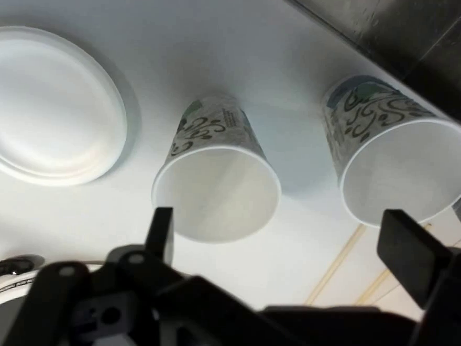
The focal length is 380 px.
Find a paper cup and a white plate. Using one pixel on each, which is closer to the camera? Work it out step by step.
Paper cup: pixel (404, 153), depth ≈ 25.8 cm
White plate: pixel (36, 107), depth ≈ 34.5 cm
Comparison: 25.8 < 34.5
Closer to the camera: paper cup
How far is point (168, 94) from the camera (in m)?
0.342
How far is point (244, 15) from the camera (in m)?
0.304
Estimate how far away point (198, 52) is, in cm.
32.0
